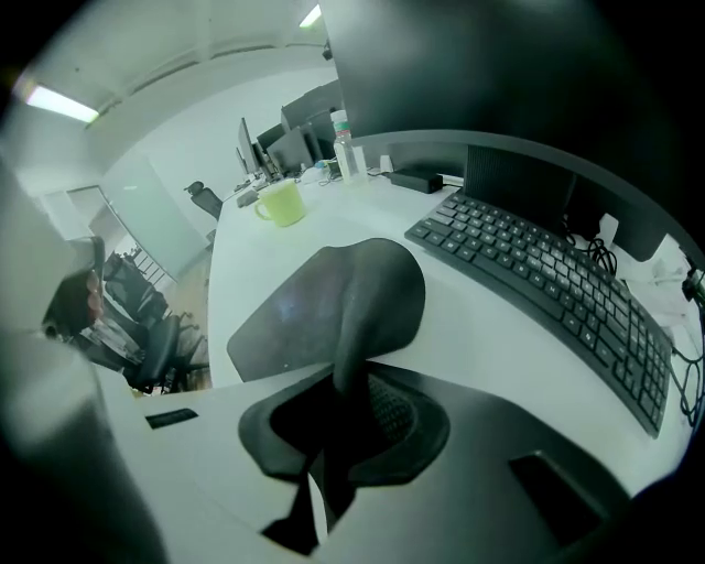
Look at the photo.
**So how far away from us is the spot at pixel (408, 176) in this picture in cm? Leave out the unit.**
33.2

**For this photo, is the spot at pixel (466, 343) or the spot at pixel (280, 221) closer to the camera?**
spot at pixel (466, 343)

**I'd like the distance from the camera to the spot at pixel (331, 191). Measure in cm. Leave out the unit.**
47.1

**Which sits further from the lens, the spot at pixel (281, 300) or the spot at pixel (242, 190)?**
spot at pixel (242, 190)

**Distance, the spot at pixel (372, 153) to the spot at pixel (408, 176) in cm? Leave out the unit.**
21.6

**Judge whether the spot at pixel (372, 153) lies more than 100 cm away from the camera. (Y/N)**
N

